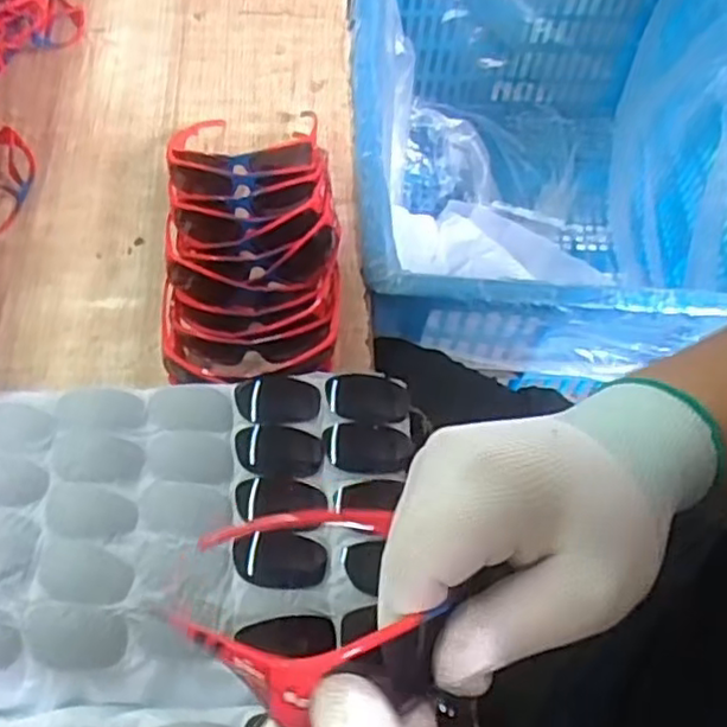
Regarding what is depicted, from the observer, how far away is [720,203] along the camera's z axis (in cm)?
86.9

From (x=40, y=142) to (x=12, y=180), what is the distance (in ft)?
0.24

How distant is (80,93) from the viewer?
2.459ft

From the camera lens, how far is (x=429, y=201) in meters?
1.24

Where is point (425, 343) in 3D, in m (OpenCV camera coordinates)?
(0.058, -0.020, 0.746)

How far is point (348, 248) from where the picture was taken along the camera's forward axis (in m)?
0.68

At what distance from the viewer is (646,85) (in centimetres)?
110.4

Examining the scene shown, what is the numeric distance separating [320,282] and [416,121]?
64.0 centimetres

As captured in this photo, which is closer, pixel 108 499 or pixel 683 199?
pixel 108 499

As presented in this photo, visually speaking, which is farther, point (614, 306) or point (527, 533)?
point (614, 306)

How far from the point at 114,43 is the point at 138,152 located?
16.3cm

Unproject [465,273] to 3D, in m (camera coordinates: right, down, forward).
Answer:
(0.141, -0.127, 1.081)

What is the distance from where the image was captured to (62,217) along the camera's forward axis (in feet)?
2.24

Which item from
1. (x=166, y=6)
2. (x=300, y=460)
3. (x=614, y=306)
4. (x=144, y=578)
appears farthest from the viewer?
(x=166, y=6)

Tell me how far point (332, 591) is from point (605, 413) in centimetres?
20.9

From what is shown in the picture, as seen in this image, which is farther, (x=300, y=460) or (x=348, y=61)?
(x=348, y=61)

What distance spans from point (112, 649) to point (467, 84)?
44.28 inches

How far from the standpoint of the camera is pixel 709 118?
85.7cm

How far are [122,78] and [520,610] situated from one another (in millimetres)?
703

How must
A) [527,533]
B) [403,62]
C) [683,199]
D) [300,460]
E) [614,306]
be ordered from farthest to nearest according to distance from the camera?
[403,62] → [683,199] → [614,306] → [300,460] → [527,533]

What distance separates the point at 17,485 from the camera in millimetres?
452

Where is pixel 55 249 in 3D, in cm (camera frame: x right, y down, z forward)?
(-27.9, -10.2, 66.6)

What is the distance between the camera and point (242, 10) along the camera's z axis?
2.742ft
